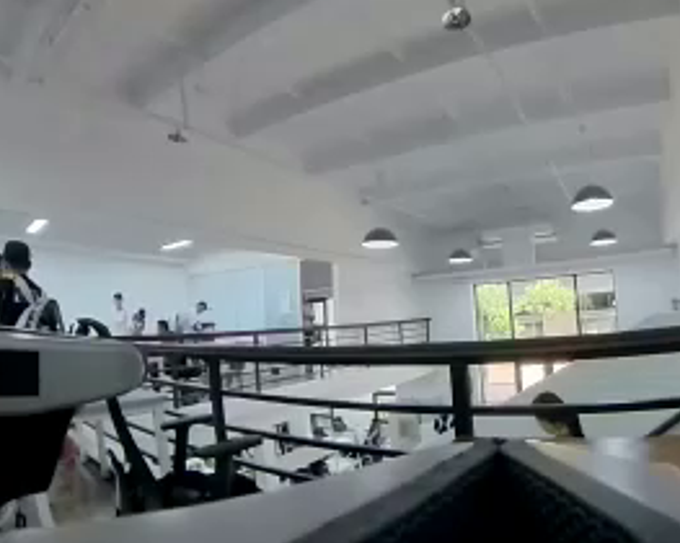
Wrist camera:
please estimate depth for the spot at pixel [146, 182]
5.95 m
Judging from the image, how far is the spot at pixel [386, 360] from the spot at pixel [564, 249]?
5.16 m
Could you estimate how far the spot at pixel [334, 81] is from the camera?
4.78 m
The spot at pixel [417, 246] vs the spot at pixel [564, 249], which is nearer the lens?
the spot at pixel [564, 249]
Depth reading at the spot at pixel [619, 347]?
0.96 m
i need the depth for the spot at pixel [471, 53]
3.73 m
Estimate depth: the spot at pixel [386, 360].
1.49 m
